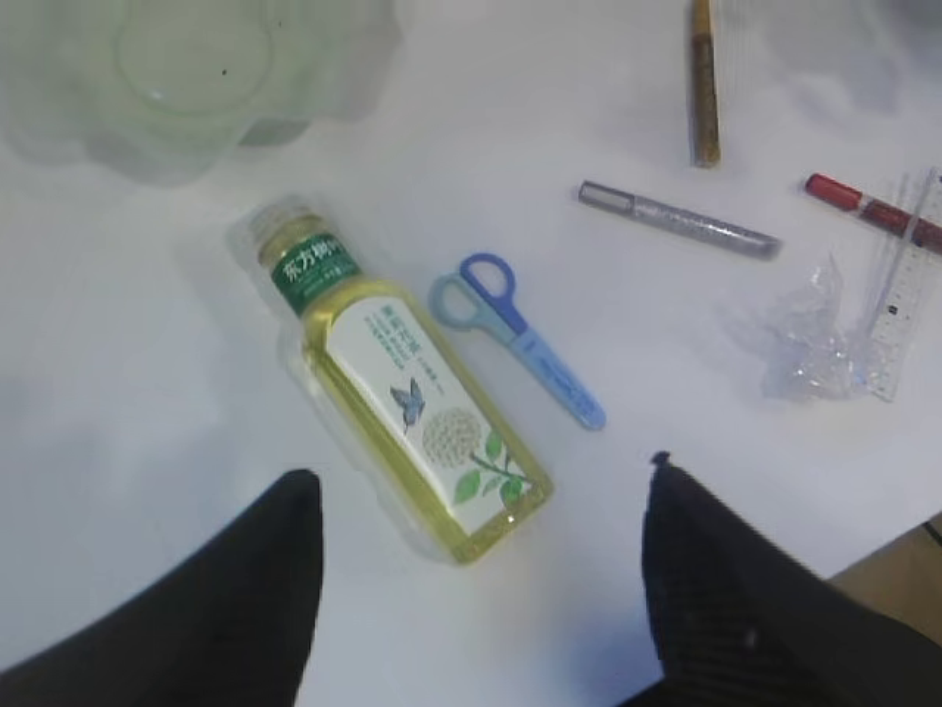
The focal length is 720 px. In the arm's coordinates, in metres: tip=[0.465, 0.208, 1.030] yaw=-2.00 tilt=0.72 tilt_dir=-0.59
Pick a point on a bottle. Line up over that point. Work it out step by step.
Bottle: at (399, 399)
Where the gripper would land: (405, 563)
Gap right in the picture ≈ -0.008 m
Gap up in the picture ≈ 0.071 m
Picture right, in the arm's axes = (cos(yaw), sin(yaw)) = (cos(-2.00), sin(-2.00)) = (-0.416, -0.909)
Picture up, in the arm's axes = (-sin(yaw), cos(yaw)) = (0.909, -0.416)
Move = gap right * picture right + gap up * picture up = -0.008 * (-0.416, -0.909) + 0.071 * (0.909, -0.416) = (0.068, -0.022) m
Target = tip + move = (0.465, 0.208) + (0.068, -0.022) = (0.533, 0.186) m
Length of the move = sqrt(0.068^2 + (-0.022)^2) = 0.071 m
Already lined up (within 0.02 m)? 0.071 >= 0.02, so no
